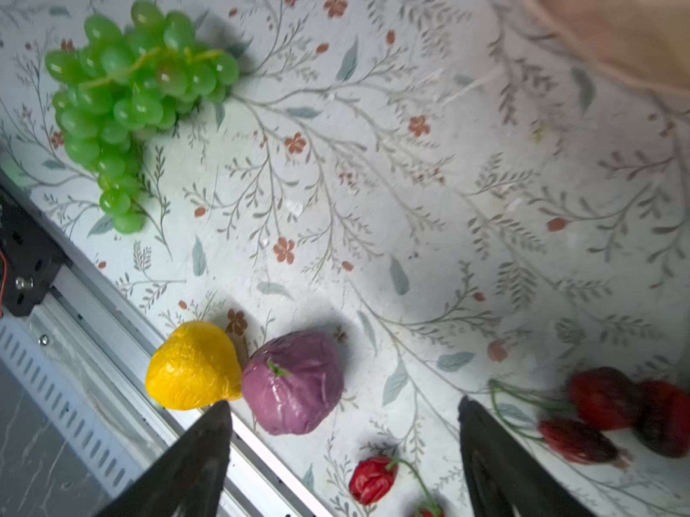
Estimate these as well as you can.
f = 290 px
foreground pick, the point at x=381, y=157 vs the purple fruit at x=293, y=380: The purple fruit at x=293, y=380
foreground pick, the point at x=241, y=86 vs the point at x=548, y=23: The point at x=548, y=23
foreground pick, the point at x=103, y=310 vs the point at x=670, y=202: The point at x=670, y=202
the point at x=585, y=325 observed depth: 0.17 m
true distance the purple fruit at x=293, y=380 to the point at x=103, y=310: 0.21 m
